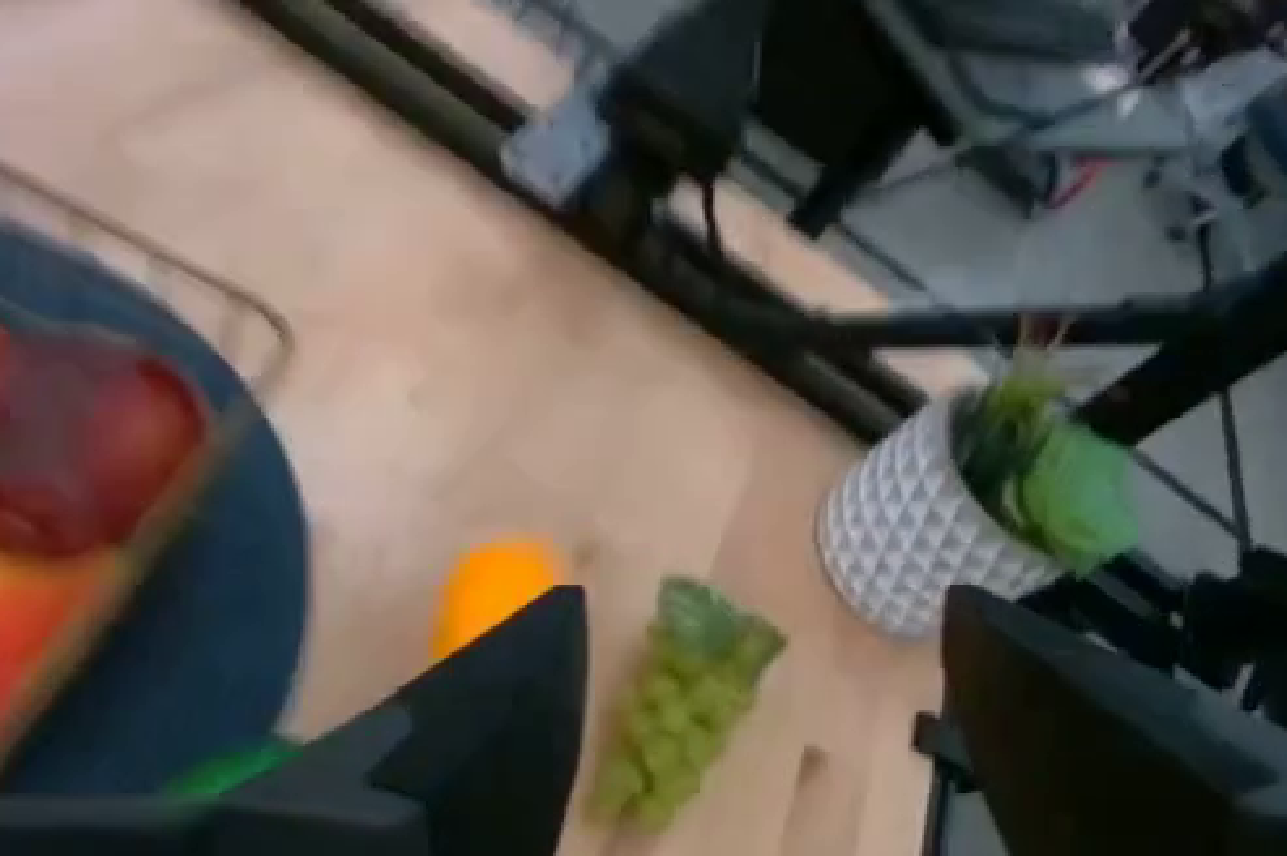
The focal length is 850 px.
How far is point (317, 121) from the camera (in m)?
0.540
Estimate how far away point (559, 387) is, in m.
0.531
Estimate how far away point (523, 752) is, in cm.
7.7
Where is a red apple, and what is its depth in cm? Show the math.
Position in the image: (84, 431)
Opposite edges: (1, 546), (137, 348)
Size in the image = √((137 − 1)² + (546 − 348)²) = 240 px
True size ≈ 8.0 cm
Distance from the camera = focal length × true size ÷ size in the image = 850 × 8.0 ÷ 240 = 28.3 cm
